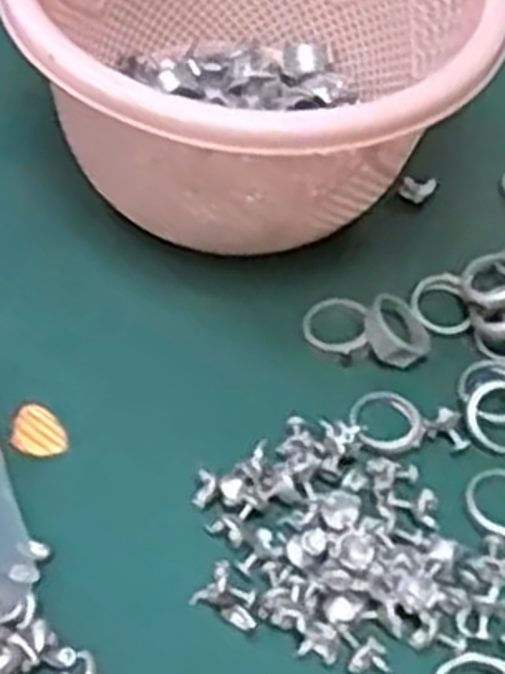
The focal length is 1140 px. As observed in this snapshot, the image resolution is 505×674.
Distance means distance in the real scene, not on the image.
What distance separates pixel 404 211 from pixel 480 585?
138 millimetres

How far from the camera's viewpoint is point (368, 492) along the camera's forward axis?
1.064 ft

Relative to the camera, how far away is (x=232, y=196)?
32.9 centimetres

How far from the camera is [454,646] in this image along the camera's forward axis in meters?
0.304

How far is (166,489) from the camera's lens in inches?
12.88

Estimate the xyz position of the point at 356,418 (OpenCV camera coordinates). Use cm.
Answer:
(3.0, 2.3, 34.2)

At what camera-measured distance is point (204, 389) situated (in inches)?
13.66

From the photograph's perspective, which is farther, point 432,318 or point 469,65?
point 432,318

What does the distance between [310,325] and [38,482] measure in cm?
9.7

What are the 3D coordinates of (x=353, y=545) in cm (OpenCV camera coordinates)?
(2.6, 5.4, 31.1)

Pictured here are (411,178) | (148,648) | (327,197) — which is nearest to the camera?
(148,648)

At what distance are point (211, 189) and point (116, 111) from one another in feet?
0.141

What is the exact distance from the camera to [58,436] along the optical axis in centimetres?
33.5

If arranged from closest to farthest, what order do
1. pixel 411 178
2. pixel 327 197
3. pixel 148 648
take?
pixel 148 648 → pixel 327 197 → pixel 411 178

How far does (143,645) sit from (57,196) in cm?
15.4

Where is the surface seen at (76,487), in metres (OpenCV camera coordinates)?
(-0.050, 0.042, 0.324)

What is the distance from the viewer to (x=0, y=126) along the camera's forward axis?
392 mm

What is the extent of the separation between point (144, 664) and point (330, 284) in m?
0.136

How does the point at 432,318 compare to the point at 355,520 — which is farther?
the point at 432,318

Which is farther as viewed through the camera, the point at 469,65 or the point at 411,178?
the point at 411,178

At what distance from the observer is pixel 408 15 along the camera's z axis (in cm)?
38.2

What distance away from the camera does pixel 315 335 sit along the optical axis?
358 millimetres

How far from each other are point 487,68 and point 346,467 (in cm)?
11.9
